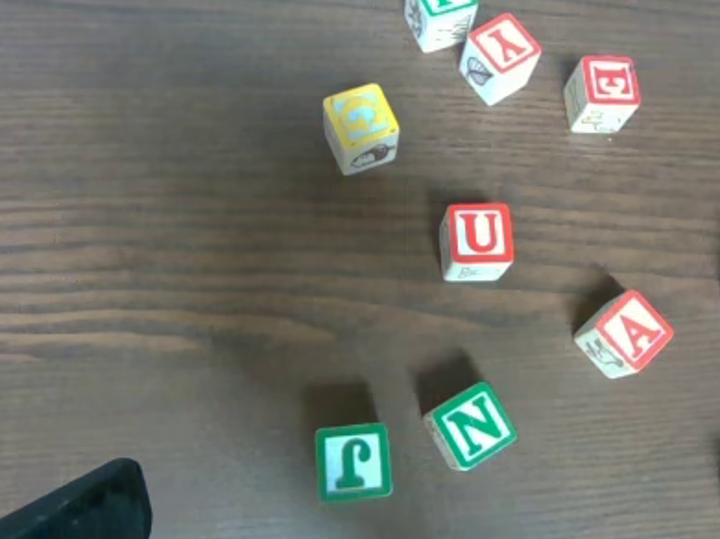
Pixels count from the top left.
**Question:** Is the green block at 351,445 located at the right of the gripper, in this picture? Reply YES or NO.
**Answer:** NO.

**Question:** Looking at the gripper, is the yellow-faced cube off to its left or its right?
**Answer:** Left.

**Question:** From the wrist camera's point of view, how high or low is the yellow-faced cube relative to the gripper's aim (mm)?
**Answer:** Up by 16 millimeters.

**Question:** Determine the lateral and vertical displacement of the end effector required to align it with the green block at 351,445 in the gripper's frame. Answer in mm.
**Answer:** Left by 35 millimeters / down by 100 millimeters.

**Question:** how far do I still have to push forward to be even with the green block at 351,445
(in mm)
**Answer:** About 126 millimeters.

